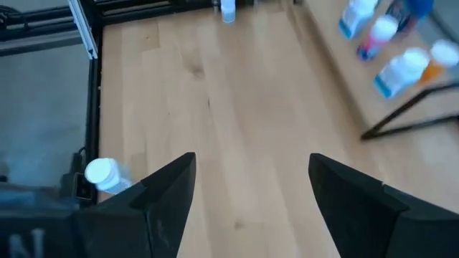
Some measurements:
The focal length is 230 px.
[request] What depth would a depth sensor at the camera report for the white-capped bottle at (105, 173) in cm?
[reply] roughly 35.6 centimeters
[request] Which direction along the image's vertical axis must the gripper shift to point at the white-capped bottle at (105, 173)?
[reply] down
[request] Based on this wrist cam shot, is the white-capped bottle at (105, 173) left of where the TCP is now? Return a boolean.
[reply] true
